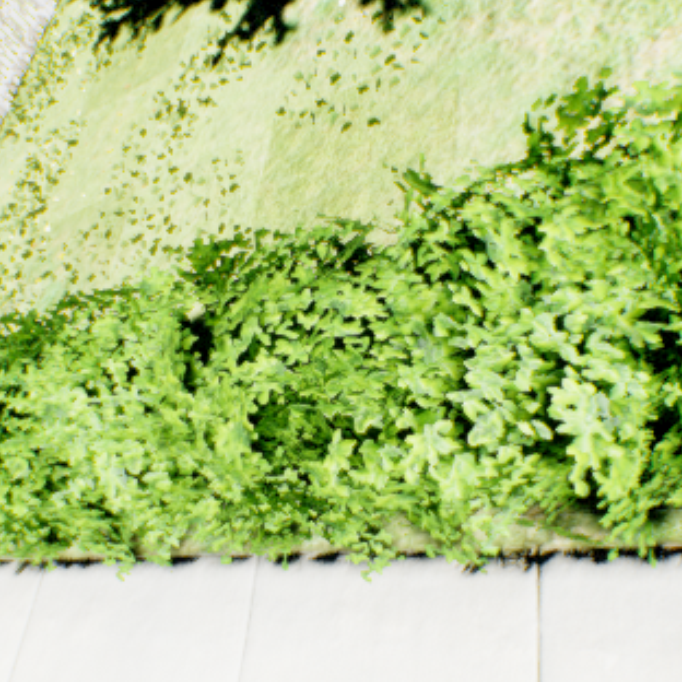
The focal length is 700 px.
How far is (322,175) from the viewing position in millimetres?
6139

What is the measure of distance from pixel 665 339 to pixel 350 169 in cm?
420

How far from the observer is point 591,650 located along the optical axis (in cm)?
312

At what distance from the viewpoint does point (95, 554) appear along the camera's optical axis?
17.1 feet

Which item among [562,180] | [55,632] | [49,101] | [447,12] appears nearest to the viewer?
[562,180]

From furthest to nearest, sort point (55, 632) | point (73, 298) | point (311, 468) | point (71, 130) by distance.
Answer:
point (71, 130) → point (55, 632) → point (73, 298) → point (311, 468)

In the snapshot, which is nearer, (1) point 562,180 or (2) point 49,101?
(1) point 562,180

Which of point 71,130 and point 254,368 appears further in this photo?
point 71,130

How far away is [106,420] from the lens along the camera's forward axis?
3.07 metres

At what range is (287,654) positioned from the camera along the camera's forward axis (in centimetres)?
392

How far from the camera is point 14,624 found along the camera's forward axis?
5349 mm

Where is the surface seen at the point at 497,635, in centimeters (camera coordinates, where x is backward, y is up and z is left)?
(-336, -143, -75)

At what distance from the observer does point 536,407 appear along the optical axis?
2.07 meters

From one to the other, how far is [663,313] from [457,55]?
4417 mm

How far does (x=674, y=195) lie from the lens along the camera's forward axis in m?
1.97

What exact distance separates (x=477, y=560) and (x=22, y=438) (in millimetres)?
2399

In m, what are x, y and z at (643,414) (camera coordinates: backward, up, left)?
(-2.27, -0.24, -0.96)

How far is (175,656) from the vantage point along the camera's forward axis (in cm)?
434

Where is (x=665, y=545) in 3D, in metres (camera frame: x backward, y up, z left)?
(-3.17, -0.93, -1.45)

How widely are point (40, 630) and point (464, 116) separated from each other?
5090mm

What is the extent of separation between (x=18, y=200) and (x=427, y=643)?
28.9ft

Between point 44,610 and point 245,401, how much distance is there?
379 cm

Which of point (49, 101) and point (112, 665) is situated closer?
point (112, 665)
